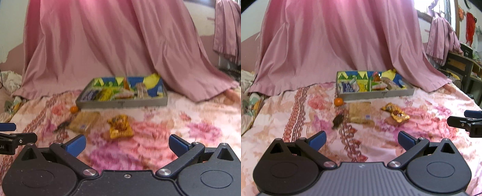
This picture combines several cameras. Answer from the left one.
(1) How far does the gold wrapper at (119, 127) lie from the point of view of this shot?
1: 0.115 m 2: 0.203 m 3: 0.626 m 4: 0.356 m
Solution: 4
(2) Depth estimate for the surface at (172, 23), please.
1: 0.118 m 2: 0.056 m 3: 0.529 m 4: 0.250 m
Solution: 3
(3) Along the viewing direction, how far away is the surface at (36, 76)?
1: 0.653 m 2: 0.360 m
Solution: 1
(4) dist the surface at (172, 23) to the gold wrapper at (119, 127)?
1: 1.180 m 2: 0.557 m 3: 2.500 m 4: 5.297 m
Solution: 2
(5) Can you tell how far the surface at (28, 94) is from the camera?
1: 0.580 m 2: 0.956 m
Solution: 1
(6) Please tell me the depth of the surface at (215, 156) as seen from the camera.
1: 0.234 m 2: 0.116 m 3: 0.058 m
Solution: 3
